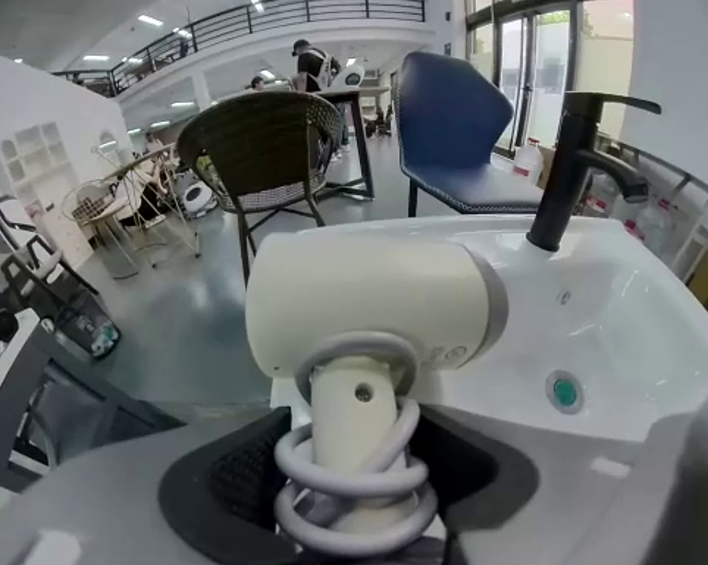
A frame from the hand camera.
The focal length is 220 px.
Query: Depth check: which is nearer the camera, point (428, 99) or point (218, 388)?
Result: Should be point (428, 99).
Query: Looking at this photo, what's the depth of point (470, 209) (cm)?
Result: About 48.0 centimeters.
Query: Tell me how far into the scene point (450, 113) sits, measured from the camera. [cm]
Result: The camera is 59.3 centimeters from point (450, 113).
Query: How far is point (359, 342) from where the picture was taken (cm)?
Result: That's 7.6 centimeters.
